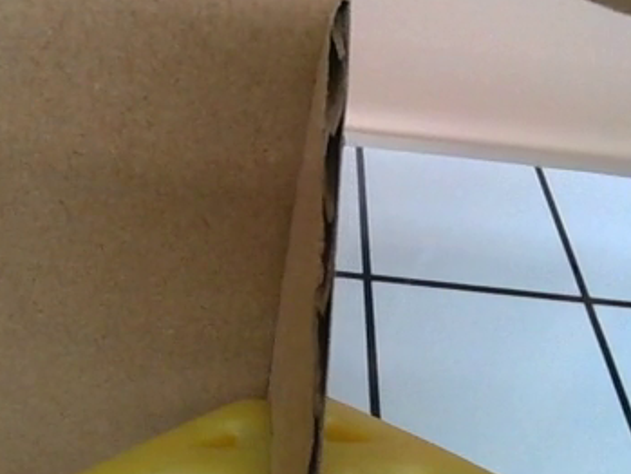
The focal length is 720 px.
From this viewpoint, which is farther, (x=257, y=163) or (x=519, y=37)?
(x=519, y=37)

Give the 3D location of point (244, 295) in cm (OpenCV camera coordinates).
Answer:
(-0.9, 0.7, 9.1)

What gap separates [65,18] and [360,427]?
5.6 cm

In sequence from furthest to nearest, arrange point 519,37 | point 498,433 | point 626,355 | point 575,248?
point 519,37
point 575,248
point 626,355
point 498,433

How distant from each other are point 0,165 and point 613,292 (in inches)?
12.29

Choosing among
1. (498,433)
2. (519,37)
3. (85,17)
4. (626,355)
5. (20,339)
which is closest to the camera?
(85,17)

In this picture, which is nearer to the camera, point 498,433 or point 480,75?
point 498,433

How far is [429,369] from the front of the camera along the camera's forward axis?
0.958 feet

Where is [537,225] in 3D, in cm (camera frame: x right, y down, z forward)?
(11.1, -0.6, 36.7)

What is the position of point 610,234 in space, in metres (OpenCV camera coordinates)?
(0.147, -0.002, 0.369)

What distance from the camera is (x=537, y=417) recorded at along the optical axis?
0.283m

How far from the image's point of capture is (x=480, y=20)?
384 millimetres

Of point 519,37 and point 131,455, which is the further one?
point 519,37

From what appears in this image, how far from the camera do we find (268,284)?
0.295 ft

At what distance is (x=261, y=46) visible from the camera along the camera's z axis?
0.074m

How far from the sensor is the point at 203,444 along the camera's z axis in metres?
0.080

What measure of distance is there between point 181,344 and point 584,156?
37.5 centimetres

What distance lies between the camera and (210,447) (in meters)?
0.079

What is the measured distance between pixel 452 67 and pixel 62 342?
0.345m

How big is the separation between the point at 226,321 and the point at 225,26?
3.9cm

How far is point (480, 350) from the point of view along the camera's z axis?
303 millimetres

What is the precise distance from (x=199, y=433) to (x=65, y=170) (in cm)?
3.4

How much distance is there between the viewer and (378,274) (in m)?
0.326
